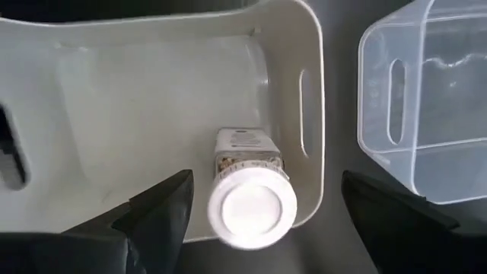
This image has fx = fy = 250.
[INFO] fingertips to the lid seen at (253, 205): 0.7 cm left, 1.4 cm down, 0.1 cm forward
